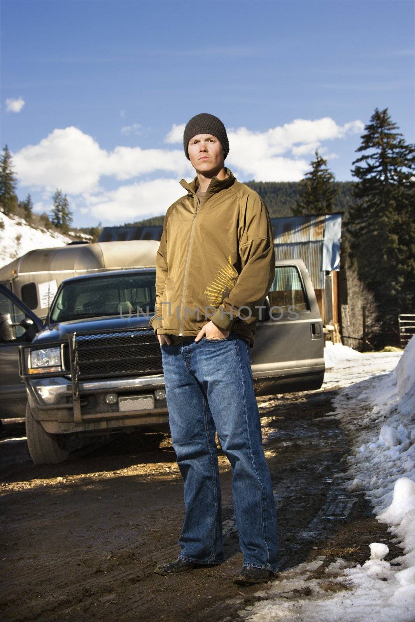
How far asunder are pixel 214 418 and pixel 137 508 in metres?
1.88

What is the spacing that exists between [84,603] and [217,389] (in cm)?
109

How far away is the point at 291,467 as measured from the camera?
526 cm

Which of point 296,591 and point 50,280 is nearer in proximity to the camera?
point 296,591

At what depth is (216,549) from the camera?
3.01 meters

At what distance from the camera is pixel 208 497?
2994mm

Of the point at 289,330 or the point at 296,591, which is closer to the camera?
the point at 296,591

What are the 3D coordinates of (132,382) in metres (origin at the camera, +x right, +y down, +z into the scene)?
(-0.68, 0.65, 5.71)

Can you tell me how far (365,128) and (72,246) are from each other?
36.1m

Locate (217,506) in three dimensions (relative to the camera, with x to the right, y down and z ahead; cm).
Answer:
(5, 94, 301)

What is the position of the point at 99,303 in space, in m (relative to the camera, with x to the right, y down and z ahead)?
(-1.20, -0.09, 6.96)

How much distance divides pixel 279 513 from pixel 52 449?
3.03 meters

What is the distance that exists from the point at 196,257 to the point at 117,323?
3.25 metres

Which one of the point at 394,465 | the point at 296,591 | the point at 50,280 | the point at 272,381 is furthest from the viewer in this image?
the point at 50,280

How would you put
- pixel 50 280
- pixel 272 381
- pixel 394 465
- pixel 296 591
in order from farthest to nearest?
pixel 50 280, pixel 272 381, pixel 394 465, pixel 296 591

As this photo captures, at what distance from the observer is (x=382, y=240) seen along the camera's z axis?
1794 inches

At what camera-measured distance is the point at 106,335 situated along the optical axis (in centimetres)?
583

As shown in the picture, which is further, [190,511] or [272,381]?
[272,381]

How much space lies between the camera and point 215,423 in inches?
115

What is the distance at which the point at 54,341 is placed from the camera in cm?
585

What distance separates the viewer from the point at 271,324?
6.61 m

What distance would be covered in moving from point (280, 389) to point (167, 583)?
12.9 ft

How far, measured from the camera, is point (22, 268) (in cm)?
1977
